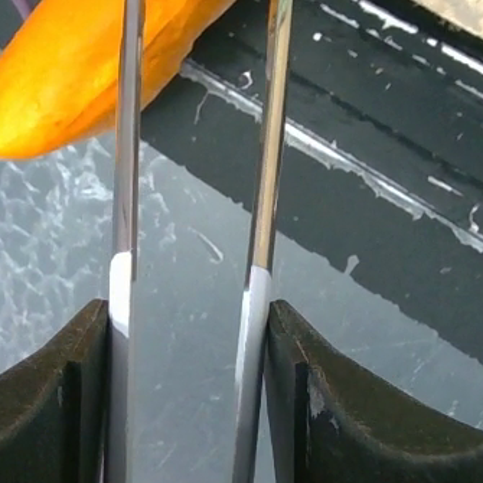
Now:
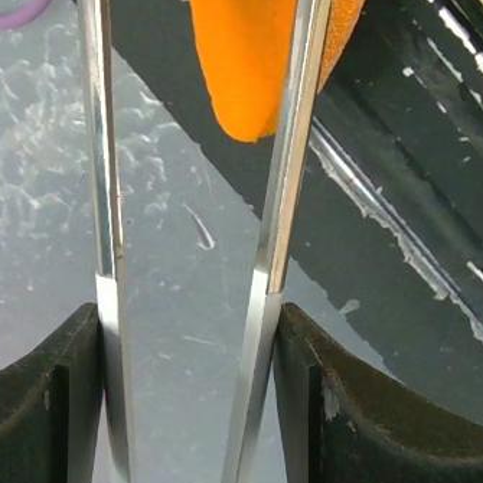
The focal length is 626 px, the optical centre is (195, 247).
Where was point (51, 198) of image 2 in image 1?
[81, 273]
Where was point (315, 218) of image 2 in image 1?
[294, 191]
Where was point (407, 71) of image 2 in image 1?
[316, 36]
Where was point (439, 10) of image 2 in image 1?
out of view
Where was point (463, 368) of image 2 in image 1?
[468, 282]
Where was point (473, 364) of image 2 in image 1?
[474, 272]
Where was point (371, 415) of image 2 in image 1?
on the gripper
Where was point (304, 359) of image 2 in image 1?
on the gripper
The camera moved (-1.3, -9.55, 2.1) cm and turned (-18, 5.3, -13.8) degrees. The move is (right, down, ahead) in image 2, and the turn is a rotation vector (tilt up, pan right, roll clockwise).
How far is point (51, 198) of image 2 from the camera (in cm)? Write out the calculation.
Match in image 1: (81, 273)
Lens distortion: small
Corrected for the turn = (81, 273) rotated by (18, -5.3, 13.8) degrees = (35, 34)
Shift in y = 34 - 198 = -164 px
Pixels from centre = 34 - 247 = -213 px
Depth = (focal length * move down - pixels from centre * move ahead) / shift = (626 * (-9.55) - (-213) * 2.1) / (-164) = (-5978.3 - (-447.3)) / (-164) = -5531 / (-164) = 33.7 cm
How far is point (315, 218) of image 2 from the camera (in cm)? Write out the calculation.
Match in image 1: (294, 191)
Lens distortion: small
Corrected for the turn = (294, 191) rotated by (18, -5.3, 13.8) degrees = (277, 5)
Shift in y = 5 - 218 = -213 px
Pixels from centre = 5 - 247 = -242 px
Depth = (focal length * move down - pixels from centre * move ahead) / shift = (626 * (-9.55) - (-242) * 2.1) / (-213) = (-5978.3 - (-508.2)) / (-213) = -5470.1 / (-213) = 25.7 cm
